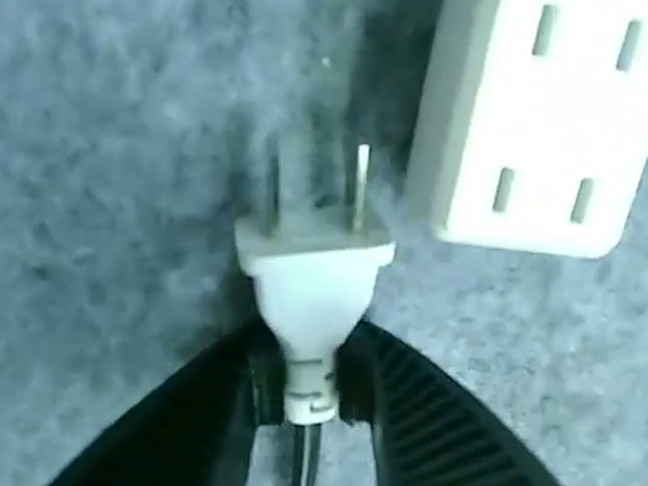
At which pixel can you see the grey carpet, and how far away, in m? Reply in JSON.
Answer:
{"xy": [45, 74], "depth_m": 0.089}

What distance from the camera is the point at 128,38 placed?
0.087m

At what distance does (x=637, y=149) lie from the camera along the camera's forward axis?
0.313ft

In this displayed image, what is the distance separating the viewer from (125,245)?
10.1 cm

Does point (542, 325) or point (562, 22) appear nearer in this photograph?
point (562, 22)

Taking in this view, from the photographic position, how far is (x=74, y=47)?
0.087 meters

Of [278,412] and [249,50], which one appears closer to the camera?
[249,50]

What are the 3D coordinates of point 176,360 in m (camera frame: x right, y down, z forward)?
(-0.024, 0.019, 0.111)

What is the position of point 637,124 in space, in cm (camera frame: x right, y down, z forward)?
(4.5, -1.7, 9.4)

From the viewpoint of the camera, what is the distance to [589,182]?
98 millimetres

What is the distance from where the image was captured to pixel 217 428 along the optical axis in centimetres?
9.6

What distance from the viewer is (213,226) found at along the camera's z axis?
3.98 inches

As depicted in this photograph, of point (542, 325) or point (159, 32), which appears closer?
point (159, 32)

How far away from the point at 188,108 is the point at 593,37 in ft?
0.186

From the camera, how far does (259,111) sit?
0.303 ft

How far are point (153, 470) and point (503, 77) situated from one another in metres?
0.070

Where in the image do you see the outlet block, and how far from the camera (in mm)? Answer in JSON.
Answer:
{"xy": [555, 57], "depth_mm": 89}

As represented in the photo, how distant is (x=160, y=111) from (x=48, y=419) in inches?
2.27

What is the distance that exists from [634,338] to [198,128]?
8.1 centimetres

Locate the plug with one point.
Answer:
(309, 277)
